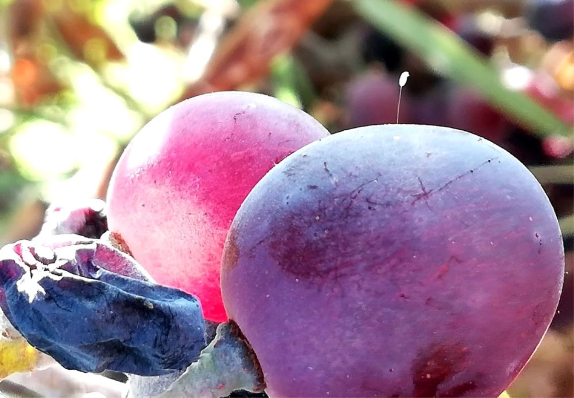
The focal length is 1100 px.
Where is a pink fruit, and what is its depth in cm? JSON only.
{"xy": [198, 183], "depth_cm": 8.5}
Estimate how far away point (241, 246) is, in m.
0.080
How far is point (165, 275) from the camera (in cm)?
8.6
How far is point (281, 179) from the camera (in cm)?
7.9
